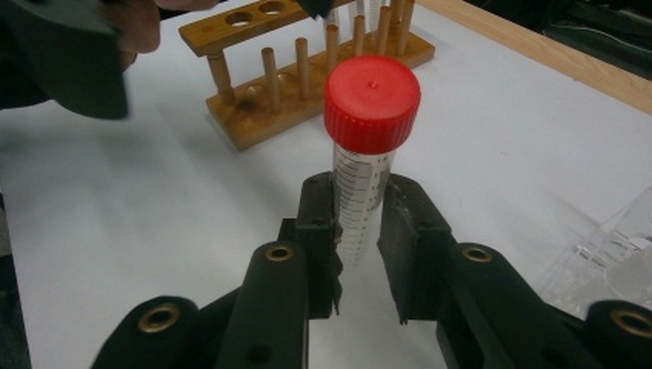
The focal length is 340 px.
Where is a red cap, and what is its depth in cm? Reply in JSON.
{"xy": [372, 94], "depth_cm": 5.7}
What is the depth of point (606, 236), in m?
0.235
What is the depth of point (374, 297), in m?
0.211
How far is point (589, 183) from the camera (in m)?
0.263
